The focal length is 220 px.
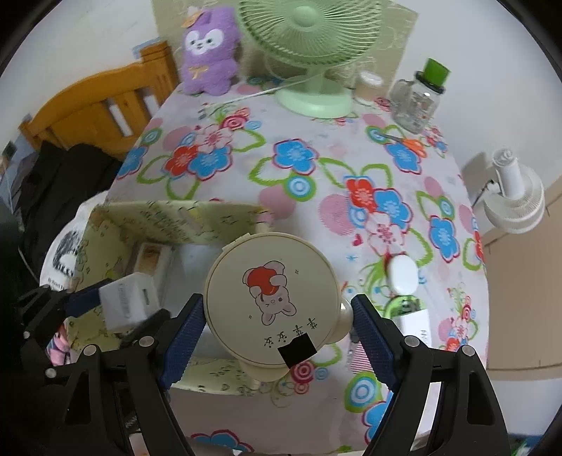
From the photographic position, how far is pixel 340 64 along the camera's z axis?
24.9 centimetres

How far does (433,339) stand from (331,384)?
16.4cm

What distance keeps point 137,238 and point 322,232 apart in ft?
0.805

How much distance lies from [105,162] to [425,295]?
104.2 cm

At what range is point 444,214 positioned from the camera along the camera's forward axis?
0.307m

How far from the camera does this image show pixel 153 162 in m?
0.318

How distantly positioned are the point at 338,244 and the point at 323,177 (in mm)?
109

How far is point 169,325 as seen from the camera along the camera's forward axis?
0.081 meters

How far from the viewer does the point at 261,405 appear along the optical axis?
198 mm

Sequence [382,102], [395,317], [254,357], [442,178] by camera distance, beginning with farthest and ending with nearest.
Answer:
[382,102] → [442,178] → [395,317] → [254,357]

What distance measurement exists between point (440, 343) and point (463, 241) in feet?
0.628

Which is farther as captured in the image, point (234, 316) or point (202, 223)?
point (202, 223)

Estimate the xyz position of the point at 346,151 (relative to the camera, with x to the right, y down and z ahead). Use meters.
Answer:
(0.117, -0.154, 0.341)

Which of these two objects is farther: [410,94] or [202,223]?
[410,94]

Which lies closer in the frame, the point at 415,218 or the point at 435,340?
the point at 435,340

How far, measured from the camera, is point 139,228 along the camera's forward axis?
211 millimetres

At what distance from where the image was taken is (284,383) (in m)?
0.210

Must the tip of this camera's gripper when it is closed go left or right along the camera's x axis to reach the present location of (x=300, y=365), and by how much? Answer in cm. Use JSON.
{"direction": "right", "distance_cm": 2.3}

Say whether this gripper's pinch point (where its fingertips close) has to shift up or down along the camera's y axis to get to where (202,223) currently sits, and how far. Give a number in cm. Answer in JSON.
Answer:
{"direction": "up", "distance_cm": 5.2}

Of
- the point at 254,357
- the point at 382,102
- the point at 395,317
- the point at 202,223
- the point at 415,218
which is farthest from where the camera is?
the point at 382,102

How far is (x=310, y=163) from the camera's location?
1.066ft

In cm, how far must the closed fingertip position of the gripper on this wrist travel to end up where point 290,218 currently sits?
17.0

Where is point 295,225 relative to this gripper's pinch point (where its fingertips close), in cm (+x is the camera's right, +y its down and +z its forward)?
(2.1, -5.6, 15.4)

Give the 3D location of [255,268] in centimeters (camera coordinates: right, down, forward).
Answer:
(-1.3, 1.5, 11.3)

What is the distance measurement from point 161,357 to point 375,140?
446 millimetres

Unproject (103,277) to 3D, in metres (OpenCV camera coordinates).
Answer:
(-0.202, 0.043, 0.185)

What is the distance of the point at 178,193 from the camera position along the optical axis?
0.969 ft
